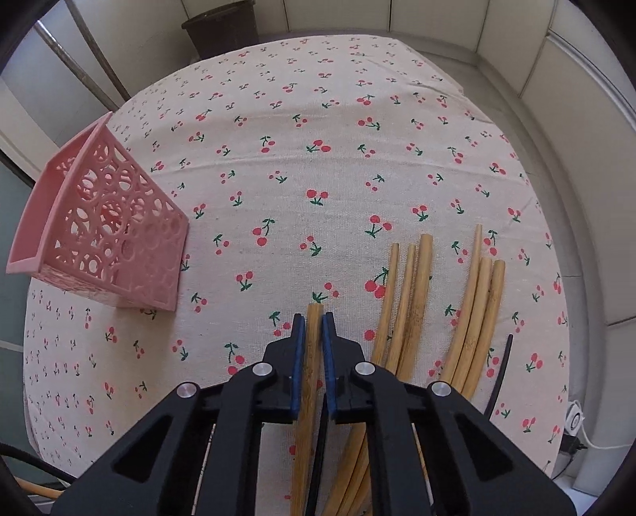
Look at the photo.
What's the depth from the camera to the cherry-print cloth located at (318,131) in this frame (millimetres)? 170 millimetres
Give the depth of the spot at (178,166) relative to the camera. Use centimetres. 17.9 centimetres
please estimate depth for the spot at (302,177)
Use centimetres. 15.9 centimetres
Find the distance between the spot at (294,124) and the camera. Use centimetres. 17.4 centimetres
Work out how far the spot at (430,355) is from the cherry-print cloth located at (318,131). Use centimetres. 17.1 centimetres
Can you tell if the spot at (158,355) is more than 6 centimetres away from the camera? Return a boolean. true
